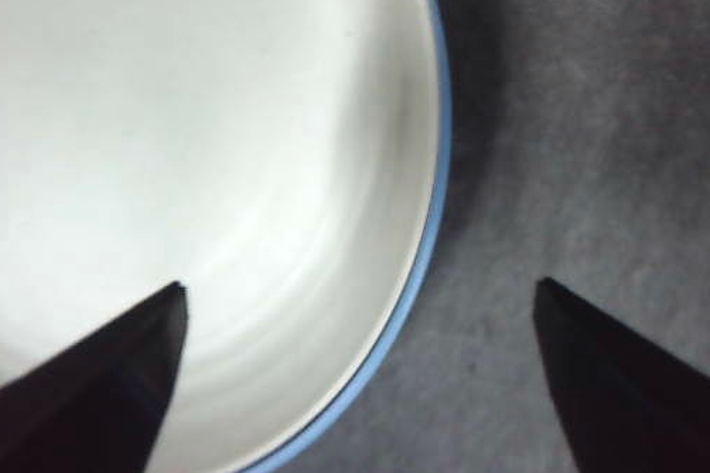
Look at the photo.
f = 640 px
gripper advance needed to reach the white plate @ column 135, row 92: 0.08 m
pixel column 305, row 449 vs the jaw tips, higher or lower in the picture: lower
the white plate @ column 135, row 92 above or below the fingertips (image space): above
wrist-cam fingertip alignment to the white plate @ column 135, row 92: left: 0.07 m, then up: 0.02 m
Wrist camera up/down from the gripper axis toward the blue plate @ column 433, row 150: up
